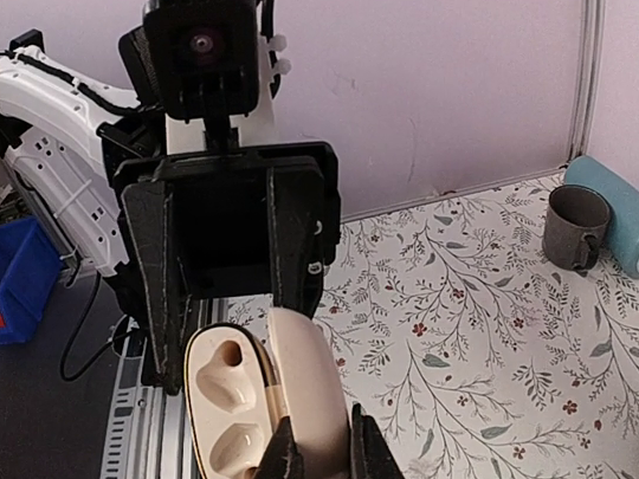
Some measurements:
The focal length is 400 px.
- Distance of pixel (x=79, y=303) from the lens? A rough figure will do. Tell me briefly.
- Roughly 62 cm.
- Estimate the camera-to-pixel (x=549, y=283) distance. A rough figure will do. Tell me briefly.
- Somewhere near 48 cm.
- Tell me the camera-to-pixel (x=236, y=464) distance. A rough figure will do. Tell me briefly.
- Roughly 9 cm from the viewpoint.
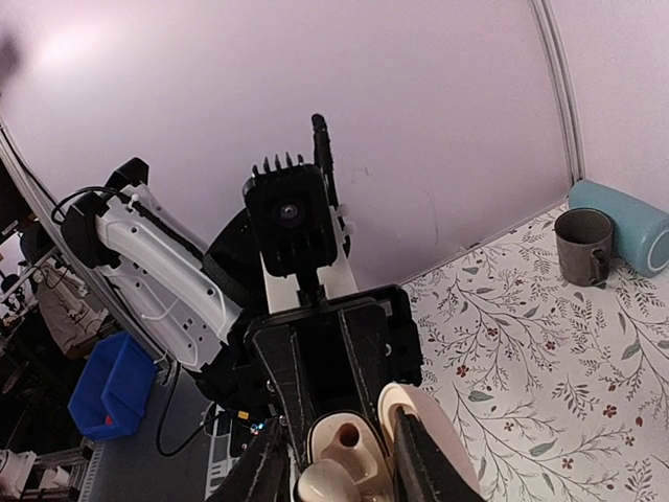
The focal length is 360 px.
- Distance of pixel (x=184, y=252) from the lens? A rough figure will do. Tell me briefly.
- Roughly 31 cm.
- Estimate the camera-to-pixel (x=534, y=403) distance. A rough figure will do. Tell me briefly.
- Somewhere near 35 cm.
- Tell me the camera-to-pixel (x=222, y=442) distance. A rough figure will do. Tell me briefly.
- Roughly 51 cm from the viewpoint.
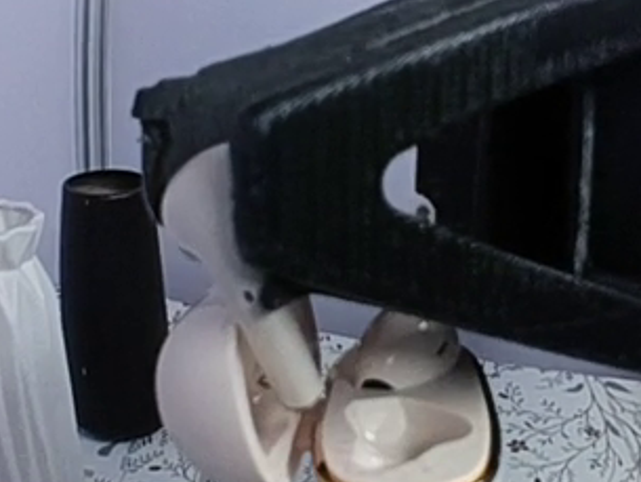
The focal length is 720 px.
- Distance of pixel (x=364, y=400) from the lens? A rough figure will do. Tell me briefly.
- Roughly 9 cm.
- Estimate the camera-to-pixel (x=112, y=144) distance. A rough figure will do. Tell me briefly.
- Somewhere near 87 cm.
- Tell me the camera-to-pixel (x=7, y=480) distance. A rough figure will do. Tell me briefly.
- Roughly 39 cm from the viewpoint.
